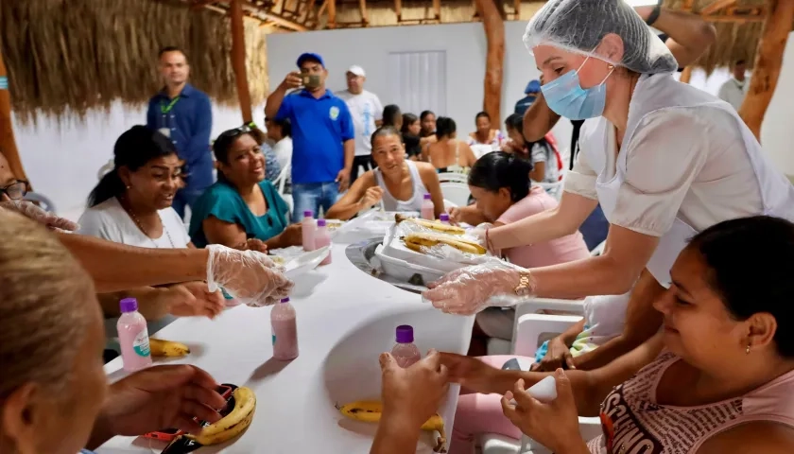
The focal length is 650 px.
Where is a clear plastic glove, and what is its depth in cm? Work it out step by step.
Position in the image: (475, 288)
Endpoints: (424, 298), (519, 278)
Span in the image = √((519 - 424)² + (298 - 278)²) = 97 px
Real span ≈ 18.3 cm
Distance = focal length · real span / span in the image = 650 · 18.3 / 97 = 122.6 cm
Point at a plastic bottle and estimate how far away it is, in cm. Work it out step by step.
Position in the image: (133, 337)
Endpoints: (128, 298), (138, 370)
Span in the image = √((138 - 128)² + (370 - 298)²) = 73 px
Real span ≈ 13.4 cm
Distance = focal length · real span / span in the image = 650 · 13.4 / 73 = 119.3 cm
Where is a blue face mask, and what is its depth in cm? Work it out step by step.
Position in the image: (576, 96)
Endpoints: (541, 89), (606, 99)
Span in the image = √((606 - 541)² + (99 - 89)²) = 66 px
Real span ≈ 13.5 cm
Distance = focal length · real span / span in the image = 650 · 13.5 / 66 = 133.0 cm
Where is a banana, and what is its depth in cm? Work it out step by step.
Position in the image: (441, 238)
Endpoints: (402, 237), (484, 248)
Span in the image = √((484 - 402)² + (248 - 237)²) = 83 px
Real span ≈ 19.8 cm
Distance = focal length · real span / span in the image = 650 · 19.8 / 83 = 155.1 cm
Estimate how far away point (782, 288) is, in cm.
89.6
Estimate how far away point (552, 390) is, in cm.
103.0
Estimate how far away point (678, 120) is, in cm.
116.4
